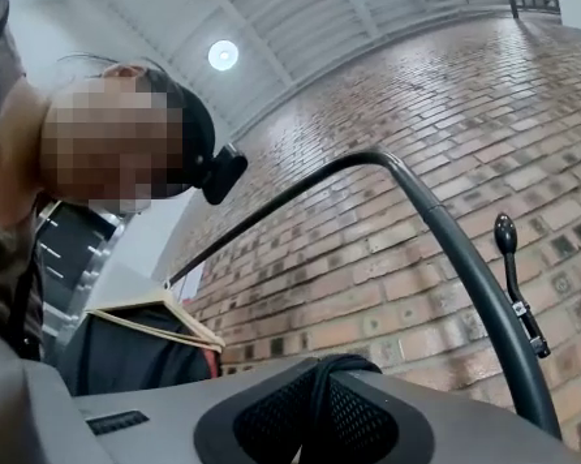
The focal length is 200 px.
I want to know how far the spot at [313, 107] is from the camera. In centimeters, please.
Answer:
173.6 cm.
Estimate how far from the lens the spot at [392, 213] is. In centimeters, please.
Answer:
46.8 cm.
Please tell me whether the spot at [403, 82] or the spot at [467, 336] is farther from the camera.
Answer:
The spot at [403, 82].
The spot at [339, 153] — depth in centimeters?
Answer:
84.2 cm.
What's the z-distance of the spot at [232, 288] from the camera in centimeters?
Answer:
74.6 cm.
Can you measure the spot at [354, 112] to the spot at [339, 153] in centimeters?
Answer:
44.0 cm.
